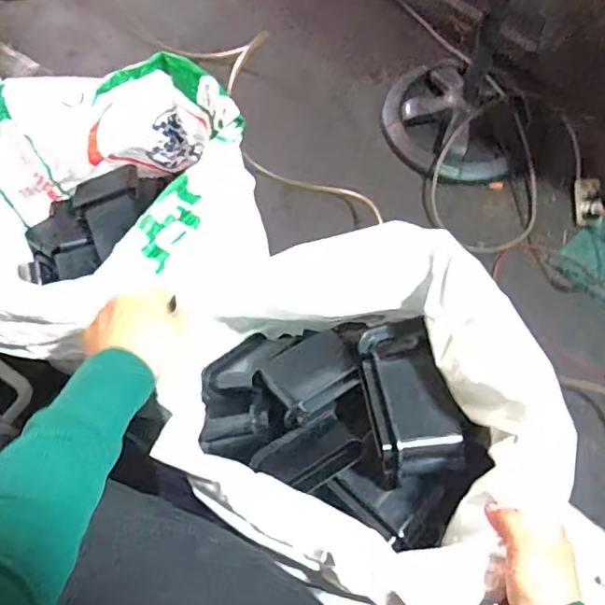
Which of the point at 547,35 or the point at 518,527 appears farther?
the point at 547,35

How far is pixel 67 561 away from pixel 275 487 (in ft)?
0.72

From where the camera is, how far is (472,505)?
489mm

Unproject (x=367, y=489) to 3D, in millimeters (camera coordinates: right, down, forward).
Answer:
(66, 191, 573)

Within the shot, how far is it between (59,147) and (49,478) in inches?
21.76

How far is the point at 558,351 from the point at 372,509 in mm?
832

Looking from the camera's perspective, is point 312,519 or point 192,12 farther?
point 192,12

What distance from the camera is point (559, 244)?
1255 mm

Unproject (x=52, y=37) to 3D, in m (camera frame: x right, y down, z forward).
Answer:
(-0.728, -0.771, 1.636)

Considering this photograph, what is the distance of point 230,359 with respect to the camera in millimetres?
679

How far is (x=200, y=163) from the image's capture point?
2.244 feet

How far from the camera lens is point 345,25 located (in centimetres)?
163.4

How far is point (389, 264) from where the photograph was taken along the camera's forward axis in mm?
600

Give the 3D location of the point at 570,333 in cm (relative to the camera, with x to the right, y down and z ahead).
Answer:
(57.7, 6.7, 120.6)

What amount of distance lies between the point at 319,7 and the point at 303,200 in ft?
2.49

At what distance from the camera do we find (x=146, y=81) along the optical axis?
0.74 metres

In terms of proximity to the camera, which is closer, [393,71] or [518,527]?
[518,527]

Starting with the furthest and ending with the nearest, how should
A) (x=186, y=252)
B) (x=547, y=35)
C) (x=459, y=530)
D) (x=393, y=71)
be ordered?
(x=393, y=71) > (x=547, y=35) > (x=186, y=252) > (x=459, y=530)

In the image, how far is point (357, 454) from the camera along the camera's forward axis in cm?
58.9

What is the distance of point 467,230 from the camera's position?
4.198ft

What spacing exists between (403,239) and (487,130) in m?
1.04

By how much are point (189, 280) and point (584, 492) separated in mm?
950

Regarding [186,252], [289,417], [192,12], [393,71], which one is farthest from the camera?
[192,12]
